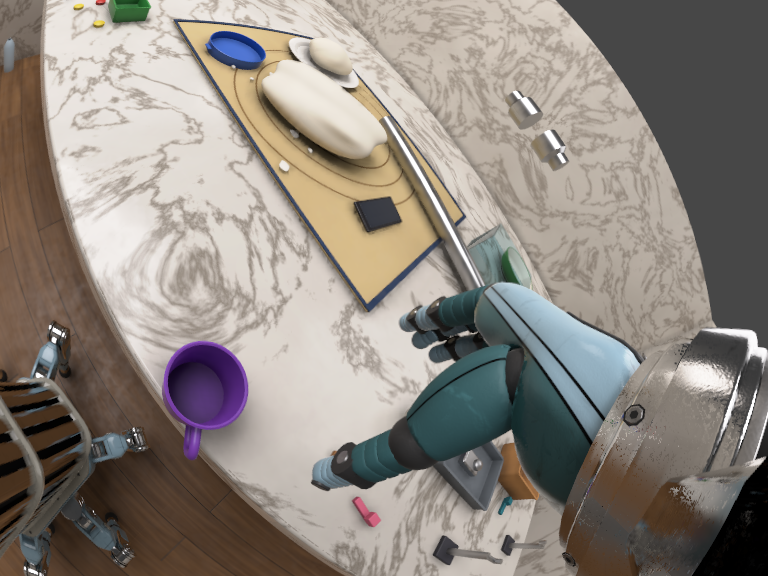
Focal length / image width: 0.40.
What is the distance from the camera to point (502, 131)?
4.459ft

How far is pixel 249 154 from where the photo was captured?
52.8 centimetres

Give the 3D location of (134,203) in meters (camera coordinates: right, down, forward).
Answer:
(-0.366, -0.124, 0.339)

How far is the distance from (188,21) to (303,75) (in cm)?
43.2

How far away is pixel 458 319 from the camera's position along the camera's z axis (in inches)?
5.34

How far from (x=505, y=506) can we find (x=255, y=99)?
3.868ft

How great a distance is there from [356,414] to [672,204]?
5.659ft

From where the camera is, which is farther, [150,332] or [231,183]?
[231,183]

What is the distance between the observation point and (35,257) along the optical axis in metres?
0.587

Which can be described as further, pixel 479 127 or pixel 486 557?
pixel 479 127

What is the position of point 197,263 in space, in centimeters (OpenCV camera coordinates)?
(-26.8, -3.5, 38.8)

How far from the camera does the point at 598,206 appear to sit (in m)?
1.274

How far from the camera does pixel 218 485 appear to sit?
0.813 metres

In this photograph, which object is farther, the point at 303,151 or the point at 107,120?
the point at 303,151

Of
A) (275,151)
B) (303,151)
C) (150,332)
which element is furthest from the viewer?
(303,151)

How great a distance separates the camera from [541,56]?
1068 millimetres

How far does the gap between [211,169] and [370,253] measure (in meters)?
0.359

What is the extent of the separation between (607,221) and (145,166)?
70.49 inches

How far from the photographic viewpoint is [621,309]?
141.3 centimetres

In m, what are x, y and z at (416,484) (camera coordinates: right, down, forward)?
(0.060, 0.365, 0.493)

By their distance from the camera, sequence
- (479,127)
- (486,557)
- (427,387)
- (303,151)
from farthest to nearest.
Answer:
1. (479,127)
2. (303,151)
3. (486,557)
4. (427,387)

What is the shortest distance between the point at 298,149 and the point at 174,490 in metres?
1.099

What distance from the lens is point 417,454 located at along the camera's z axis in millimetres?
81
